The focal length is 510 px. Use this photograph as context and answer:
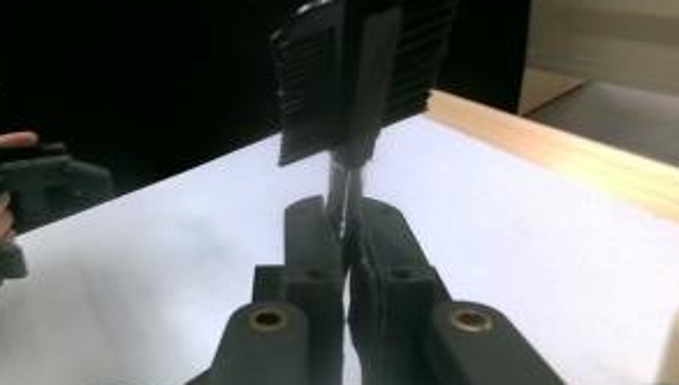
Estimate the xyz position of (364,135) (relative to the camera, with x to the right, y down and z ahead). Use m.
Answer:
(0.004, -0.010, 0.086)

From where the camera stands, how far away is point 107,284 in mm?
433

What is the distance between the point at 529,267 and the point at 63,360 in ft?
1.158

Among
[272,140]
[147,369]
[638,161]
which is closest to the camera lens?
[147,369]

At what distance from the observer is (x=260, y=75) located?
3.217 ft

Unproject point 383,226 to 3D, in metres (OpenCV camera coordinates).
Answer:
(0.008, 0.006, 0.096)

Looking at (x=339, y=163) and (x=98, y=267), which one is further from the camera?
(x=98, y=267)

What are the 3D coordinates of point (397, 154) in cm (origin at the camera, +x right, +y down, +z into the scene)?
(6.0, -4.0, 54.6)

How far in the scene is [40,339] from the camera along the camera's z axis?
38.4 cm

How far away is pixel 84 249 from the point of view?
1.597 ft

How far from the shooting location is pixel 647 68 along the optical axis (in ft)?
4.775

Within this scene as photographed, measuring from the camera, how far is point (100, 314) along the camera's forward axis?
15.66 inches

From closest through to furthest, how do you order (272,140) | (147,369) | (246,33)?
(147,369) → (272,140) → (246,33)

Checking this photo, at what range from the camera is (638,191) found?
45.4cm

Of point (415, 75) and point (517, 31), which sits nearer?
point (415, 75)

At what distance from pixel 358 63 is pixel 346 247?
3.7 centimetres

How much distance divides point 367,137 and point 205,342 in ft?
1.025

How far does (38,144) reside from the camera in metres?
0.377

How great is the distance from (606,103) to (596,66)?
402 mm

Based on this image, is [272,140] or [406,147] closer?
[406,147]

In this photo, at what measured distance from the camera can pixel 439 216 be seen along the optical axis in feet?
1.451

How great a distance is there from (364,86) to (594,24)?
5.522ft

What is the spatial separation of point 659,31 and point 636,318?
1.348 meters
